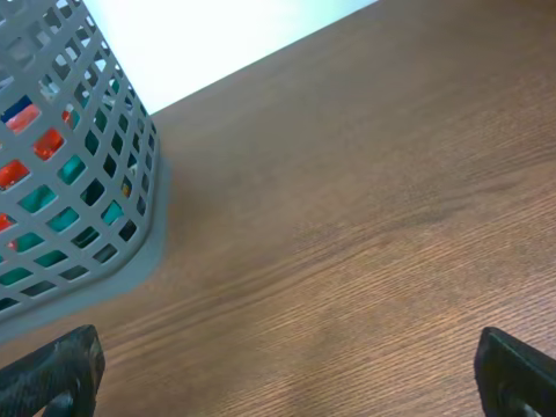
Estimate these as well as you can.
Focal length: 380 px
Which sits closer to the camera, point (272, 101) or point (432, 85), in this frame?
A. point (272, 101) B. point (432, 85)
B. point (432, 85)

Tell which is farther away: point (218, 214) or point (521, 284).
A. point (521, 284) B. point (218, 214)
B. point (218, 214)

Point (130, 295) is how far from the camera?
A. 335 mm B. 129 mm C. 540 mm D. 208 mm
A. 335 mm

Estimate depth: point (258, 327).
A. 60 mm B. 264 mm C. 126 mm D. 553 mm
B. 264 mm

Is the separation between point (80, 173) and the camera under 600 mm?
A. No B. Yes
B. Yes

Between point (218, 214) and point (521, 284), what's the distance?
A. 493 mm B. 253 mm C. 960 mm
B. 253 mm

